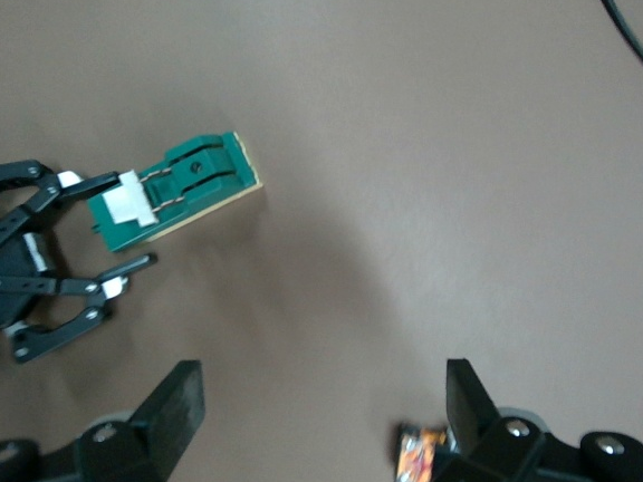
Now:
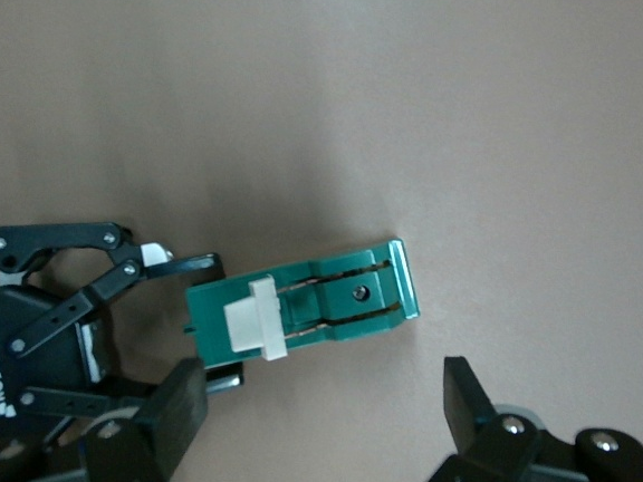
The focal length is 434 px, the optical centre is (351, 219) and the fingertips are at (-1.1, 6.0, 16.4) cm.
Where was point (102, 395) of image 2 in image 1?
[48, 278]
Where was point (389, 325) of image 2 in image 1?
[221, 184]
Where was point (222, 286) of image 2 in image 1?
[111, 188]
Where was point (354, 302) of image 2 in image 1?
[193, 174]
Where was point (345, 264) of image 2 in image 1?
[182, 150]
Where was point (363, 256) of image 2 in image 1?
[193, 141]
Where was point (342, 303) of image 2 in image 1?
[185, 177]
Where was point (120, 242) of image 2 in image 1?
[41, 173]
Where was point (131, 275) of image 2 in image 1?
[53, 193]
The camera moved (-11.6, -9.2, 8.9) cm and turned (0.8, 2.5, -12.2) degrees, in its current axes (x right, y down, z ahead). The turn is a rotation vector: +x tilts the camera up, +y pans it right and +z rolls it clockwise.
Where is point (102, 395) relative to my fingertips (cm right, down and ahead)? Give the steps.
Same point in image 1: (48, 278)
Lens distortion: small
With the camera's turn undone = (48, 278) rotated by (-0.8, -2.5, 12.2) degrees = (12, 216)
Disparity in y = 216 - 395 = -179 px
Pixels from centre = 216 - 219 = -3 px
Depth = (focal length * move down - pixels from centre * move ahead) / disparity = (434 * (-9.2) - (-3) * 8.9) / (-179) = (-3992.8 - (-26.7)) / (-179) = -3966.1 / (-179) = 22.2 cm
Right of the camera: about -13.0 cm
Down from the camera: about 9.1 cm
From the fingertips = (right, down, depth) - fingertips = (-13.0, 9.1, 22.2) - (-1.1, 6.0, 16.4) = (-11.9, 3.1, 5.8) cm
Between the fingers? no
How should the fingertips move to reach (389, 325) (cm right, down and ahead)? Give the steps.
Same point in image 1: (221, 184)
Lens distortion: small
With the camera's turn undone = (221, 184) rotated by (-0.8, -2.5, 12.2) degrees = (210, 161)
Disparity in x = 210 - 389 = -179 px
Pixels from centre = 210 - 351 = -141 px
Depth = (focal length * move right - pixels from centre * move ahead) / disparity = (434 * (-11.6) - (-141) * 8.9) / (-179) = (-5034.4 - (-1254.9)) / (-179) = -3779.5 / (-179) = 21.1 cm
Right of the camera = (x - centre x) * depth / focal length = (389 - 351) * 21.1 / 434 = 1.8 cm
Down from the camera = (y - centre y) * depth / focal length = (325 - 219) * 21.1 / 434 = 5.2 cm
From the fingertips = (right, down, depth) - fingertips = (1.8, 5.2, 21.1) - (-1.1, 6.0, 16.4) = (2.9, -0.8, 4.7) cm
Between the fingers? no
